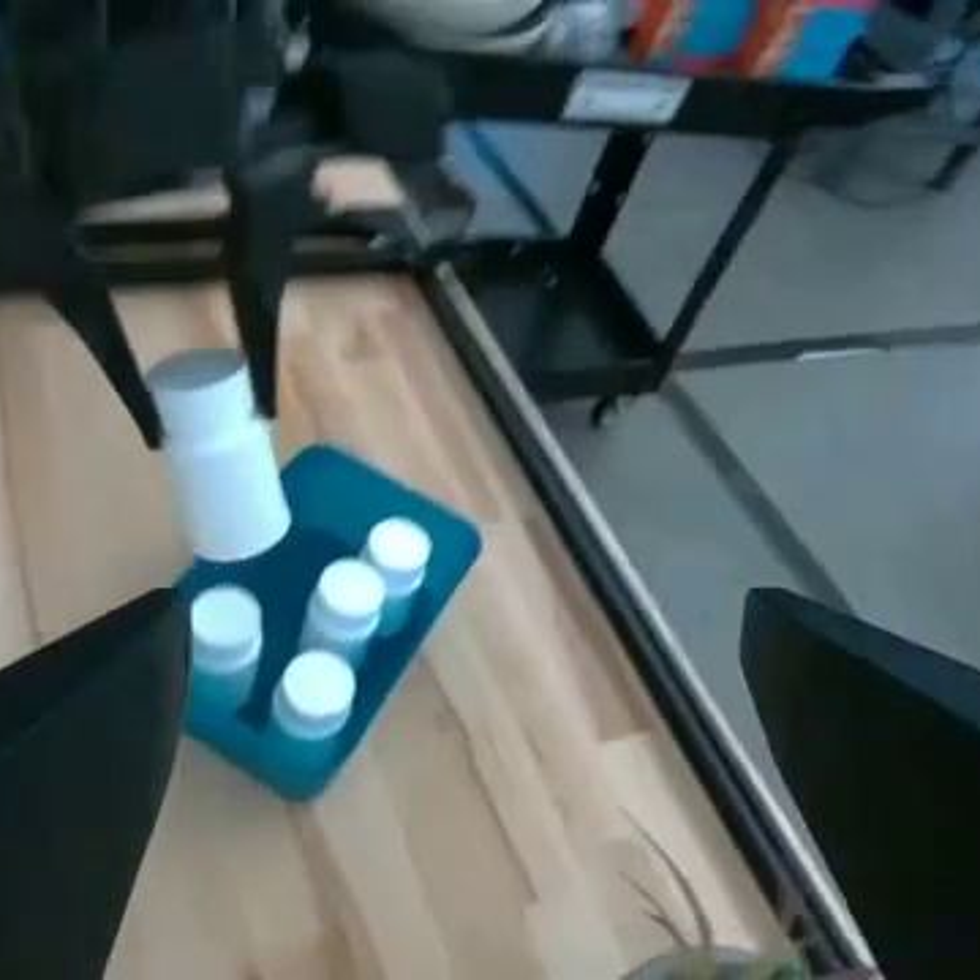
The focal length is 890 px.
Measure the width of the bottle at (x=232, y=507) from the image. Answer: about 3.5 cm
Please estimate the real-world length of the bottle at (x=232, y=507), taking its longest visible dimension. Answer: about 7.7 cm
What is the distance between the camera and the bottle at (x=232, y=507)? Answer: about 31.2 cm
